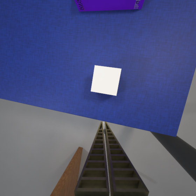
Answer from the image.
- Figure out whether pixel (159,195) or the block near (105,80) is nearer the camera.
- The block near (105,80)
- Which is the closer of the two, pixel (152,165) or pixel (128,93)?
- Pixel (128,93)
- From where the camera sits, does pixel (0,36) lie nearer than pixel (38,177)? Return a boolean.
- True
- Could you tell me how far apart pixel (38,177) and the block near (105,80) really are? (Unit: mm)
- 2120 mm
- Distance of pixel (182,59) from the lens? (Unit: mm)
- 220 mm
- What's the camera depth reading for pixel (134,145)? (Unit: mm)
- 1177 mm
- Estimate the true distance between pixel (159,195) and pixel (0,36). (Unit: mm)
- 2080 mm
